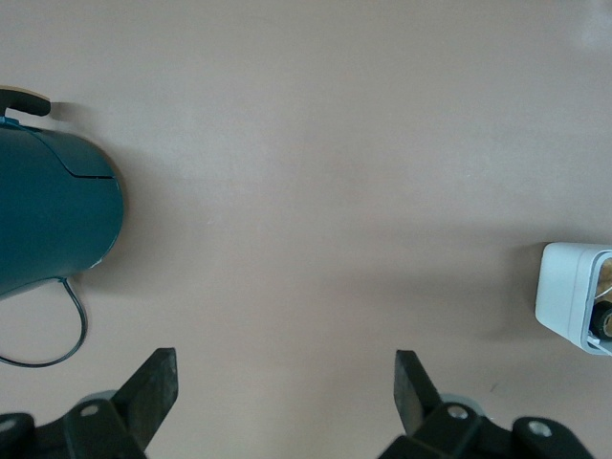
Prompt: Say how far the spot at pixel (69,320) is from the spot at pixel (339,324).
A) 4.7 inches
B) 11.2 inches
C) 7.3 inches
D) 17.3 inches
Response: D

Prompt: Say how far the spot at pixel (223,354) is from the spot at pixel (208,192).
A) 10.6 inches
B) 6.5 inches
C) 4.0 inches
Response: A

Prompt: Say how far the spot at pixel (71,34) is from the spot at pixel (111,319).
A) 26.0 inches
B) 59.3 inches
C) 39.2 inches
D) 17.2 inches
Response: D

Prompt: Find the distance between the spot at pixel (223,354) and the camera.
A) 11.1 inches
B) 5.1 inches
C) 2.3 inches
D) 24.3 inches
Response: D

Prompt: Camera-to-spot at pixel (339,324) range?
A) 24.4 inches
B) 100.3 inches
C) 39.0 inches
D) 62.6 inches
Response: A

